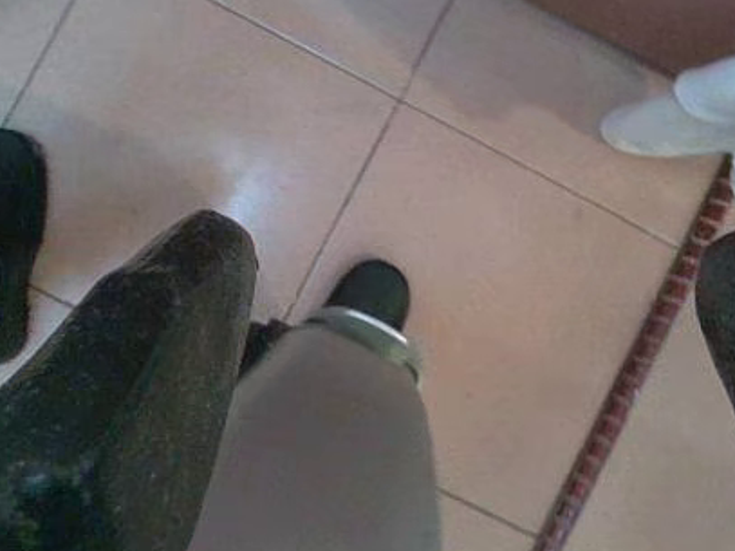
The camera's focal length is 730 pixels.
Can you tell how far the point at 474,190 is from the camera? The camera is 64.7 cm from the point at 474,190.
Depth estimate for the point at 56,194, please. About 65.8 cm.
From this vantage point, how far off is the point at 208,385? 8.2 cm from the camera.
